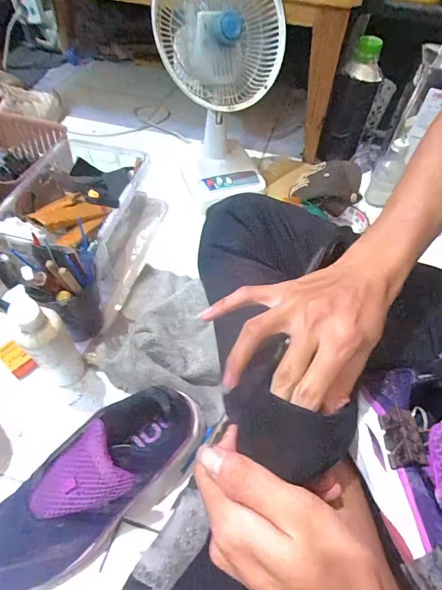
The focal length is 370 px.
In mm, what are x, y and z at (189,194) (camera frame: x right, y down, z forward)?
(-59, -191, 702)

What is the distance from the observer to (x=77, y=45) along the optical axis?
102.5 centimetres

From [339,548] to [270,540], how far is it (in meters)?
0.035

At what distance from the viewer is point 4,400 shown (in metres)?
0.466

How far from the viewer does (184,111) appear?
2.855 ft

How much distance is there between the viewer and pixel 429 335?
0.359 meters

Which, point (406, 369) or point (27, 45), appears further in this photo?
point (27, 45)

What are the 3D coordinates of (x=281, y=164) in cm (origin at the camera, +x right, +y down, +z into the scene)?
(12.9, -27.4, 78.1)

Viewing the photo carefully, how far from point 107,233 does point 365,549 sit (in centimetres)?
46.4

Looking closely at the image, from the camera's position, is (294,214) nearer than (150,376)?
Yes

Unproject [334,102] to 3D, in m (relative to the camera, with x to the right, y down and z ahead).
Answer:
(0.214, -0.362, 0.697)

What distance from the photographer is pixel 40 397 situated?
0.474m

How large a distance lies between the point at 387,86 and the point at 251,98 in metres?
0.384

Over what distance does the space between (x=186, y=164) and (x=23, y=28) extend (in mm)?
694

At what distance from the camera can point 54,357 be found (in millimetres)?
410

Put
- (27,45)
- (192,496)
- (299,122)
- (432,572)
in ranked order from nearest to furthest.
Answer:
(432,572) → (192,496) → (299,122) → (27,45)

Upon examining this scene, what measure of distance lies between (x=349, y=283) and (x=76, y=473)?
298mm

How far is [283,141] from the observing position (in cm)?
85.9

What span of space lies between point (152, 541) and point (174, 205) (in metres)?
0.527

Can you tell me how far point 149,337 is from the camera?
1.561 feet

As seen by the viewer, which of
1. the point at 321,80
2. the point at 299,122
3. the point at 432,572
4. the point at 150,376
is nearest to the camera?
the point at 432,572

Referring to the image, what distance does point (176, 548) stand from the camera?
0.356 meters

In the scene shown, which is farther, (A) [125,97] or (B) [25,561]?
(A) [125,97]
